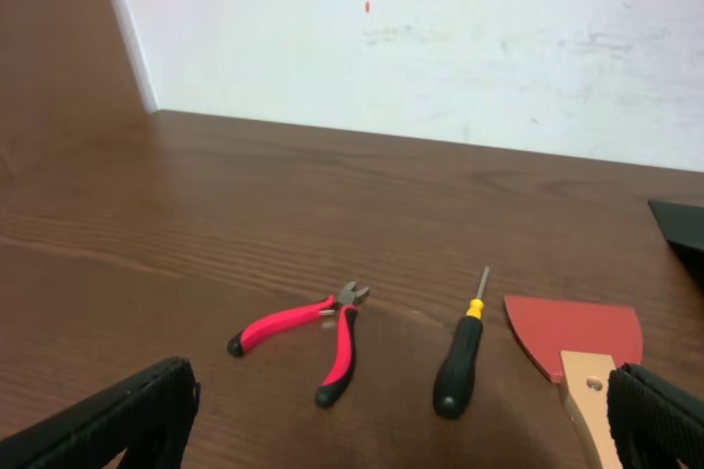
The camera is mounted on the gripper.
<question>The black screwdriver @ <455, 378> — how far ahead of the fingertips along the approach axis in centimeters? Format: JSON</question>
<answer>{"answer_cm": 12.6}</answer>
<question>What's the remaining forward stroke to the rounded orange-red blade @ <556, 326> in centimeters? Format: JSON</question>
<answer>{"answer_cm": 17.4}</answer>
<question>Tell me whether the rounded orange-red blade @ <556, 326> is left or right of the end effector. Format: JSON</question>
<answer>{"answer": "right"}</answer>
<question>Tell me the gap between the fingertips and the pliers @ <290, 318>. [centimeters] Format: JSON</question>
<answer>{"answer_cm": 23.1}</answer>
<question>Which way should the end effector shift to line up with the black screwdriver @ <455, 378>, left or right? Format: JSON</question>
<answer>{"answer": "right"}</answer>
